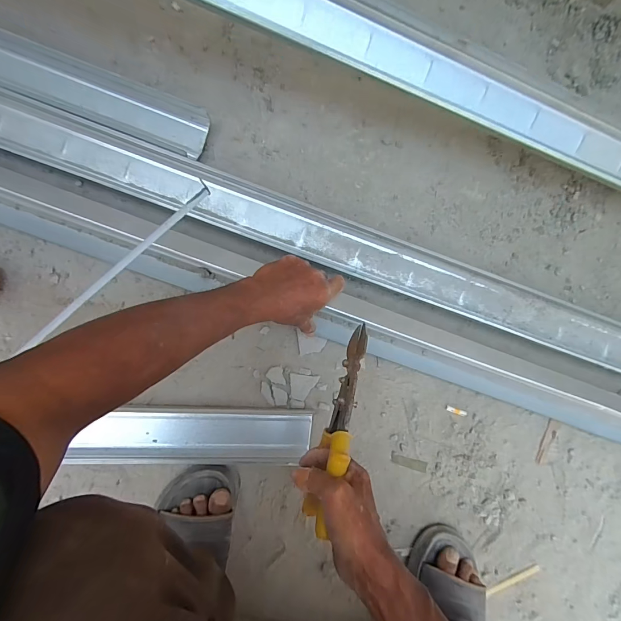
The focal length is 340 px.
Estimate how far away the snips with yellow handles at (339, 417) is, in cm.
40.0
